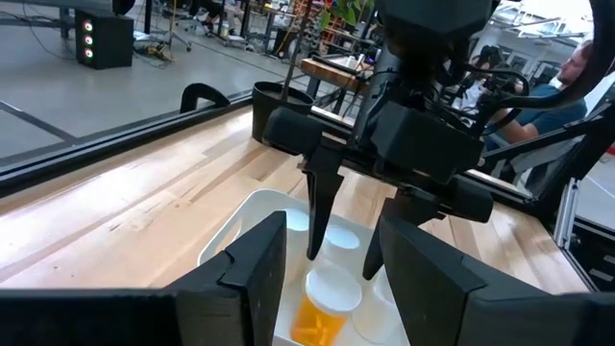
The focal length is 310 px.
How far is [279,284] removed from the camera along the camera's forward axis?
0.094m

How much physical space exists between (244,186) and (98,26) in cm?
364.0

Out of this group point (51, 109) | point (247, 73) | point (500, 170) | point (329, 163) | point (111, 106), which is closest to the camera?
point (329, 163)

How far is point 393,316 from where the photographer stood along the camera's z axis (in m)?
0.276

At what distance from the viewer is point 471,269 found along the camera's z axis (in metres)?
0.066

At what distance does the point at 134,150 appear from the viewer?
456mm

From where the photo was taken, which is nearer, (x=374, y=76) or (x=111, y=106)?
(x=374, y=76)

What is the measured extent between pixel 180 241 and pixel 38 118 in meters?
2.557

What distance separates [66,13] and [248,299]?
462.1 centimetres

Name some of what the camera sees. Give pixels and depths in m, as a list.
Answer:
- basket (252, 213): 0.315 m

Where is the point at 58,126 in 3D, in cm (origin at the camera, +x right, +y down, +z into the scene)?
(-173.9, -34.3, 212.5)

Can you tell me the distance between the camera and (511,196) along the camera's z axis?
0.704 meters

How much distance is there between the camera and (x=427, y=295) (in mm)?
72

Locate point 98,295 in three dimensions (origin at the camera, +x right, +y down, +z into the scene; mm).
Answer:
(-25, 14, 36)

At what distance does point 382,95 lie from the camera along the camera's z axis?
230mm

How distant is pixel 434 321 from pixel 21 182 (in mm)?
428

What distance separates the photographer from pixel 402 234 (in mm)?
86

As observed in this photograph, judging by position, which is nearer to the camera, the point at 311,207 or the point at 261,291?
the point at 261,291
